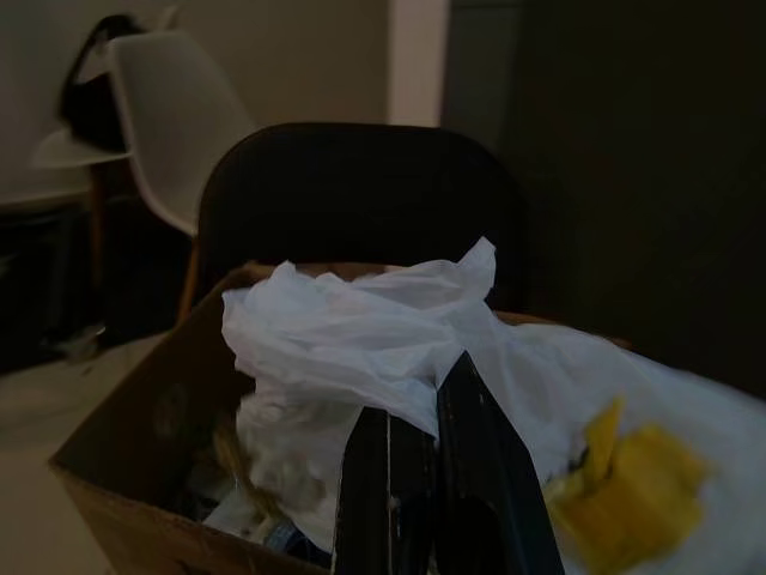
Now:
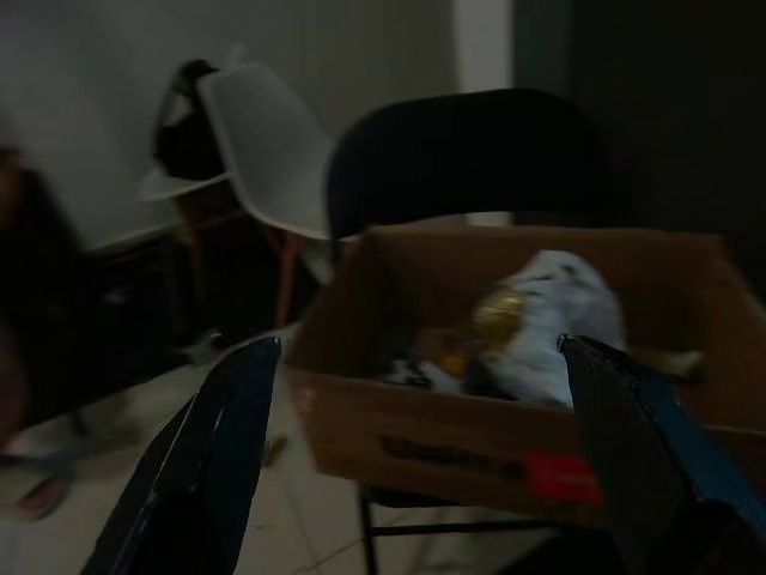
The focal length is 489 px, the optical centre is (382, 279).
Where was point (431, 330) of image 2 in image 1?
hidden
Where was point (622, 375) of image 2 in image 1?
on the gripper
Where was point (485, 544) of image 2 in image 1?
out of view
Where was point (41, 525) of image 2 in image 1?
out of view
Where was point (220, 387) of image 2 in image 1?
on the gripper
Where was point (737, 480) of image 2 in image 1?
on the gripper
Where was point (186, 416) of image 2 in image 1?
on the gripper
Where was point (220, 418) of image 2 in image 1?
on the gripper
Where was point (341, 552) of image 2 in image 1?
out of view
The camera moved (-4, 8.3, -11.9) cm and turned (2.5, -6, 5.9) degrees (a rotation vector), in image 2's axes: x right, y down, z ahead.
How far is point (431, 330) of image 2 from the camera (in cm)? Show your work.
Same point in image 1: hidden, so can't triangulate
Depth by eye ≈ 70.2 cm
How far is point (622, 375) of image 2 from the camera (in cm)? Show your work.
Same point in image 1: it moves with the camera, so can't triangulate
Depth by eye ≈ 8.4 cm
